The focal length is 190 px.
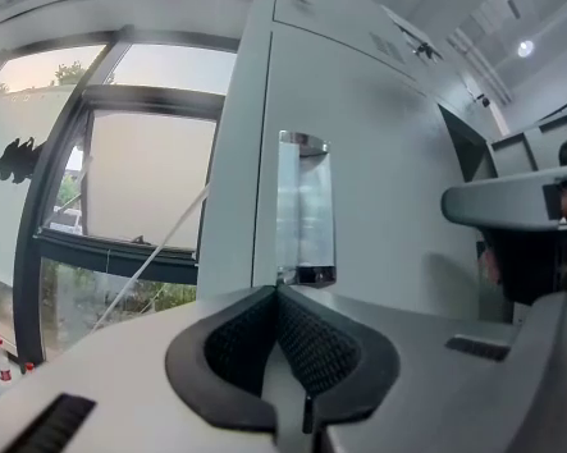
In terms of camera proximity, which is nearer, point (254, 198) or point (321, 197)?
point (254, 198)

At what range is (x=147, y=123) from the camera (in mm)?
834

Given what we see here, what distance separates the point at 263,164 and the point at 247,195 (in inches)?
0.98

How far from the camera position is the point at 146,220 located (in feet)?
2.882

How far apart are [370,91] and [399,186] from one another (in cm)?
11.9

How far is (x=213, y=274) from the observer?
0.348ft

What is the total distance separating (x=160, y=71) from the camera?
0.874 metres

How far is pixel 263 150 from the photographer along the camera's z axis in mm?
126

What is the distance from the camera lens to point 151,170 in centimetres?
86.7

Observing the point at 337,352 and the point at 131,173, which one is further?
the point at 131,173

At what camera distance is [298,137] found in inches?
5.47

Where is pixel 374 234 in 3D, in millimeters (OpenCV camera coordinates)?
(70, 8, 143)

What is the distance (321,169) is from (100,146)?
1.277 m

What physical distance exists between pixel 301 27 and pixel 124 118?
1164 millimetres

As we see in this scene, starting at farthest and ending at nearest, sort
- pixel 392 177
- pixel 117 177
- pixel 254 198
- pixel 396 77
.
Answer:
pixel 117 177, pixel 396 77, pixel 392 177, pixel 254 198

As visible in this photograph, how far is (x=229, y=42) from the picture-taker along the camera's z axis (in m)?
0.990

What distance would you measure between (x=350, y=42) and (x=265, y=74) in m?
0.179

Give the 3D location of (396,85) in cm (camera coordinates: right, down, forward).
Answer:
(16.1, -19.0, 20.3)

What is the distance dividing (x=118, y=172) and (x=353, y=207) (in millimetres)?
1181

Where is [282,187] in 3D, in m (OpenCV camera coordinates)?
(-0.001, -0.027, 0.133)

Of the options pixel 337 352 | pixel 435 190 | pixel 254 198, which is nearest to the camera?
pixel 337 352

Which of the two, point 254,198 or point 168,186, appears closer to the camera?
point 254,198

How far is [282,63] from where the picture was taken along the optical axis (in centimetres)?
14.7
